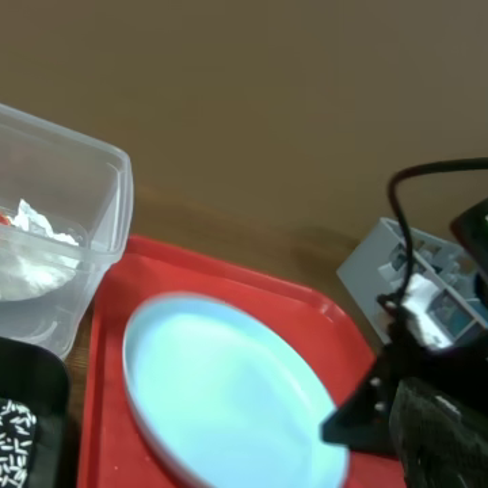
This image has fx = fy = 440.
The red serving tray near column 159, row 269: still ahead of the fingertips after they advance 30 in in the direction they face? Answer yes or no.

No.

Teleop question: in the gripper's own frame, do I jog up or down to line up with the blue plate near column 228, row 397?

down

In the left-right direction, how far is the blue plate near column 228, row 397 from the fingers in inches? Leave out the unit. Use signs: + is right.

1.4

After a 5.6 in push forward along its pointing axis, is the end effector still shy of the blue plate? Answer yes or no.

Yes.

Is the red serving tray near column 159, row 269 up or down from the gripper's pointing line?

down

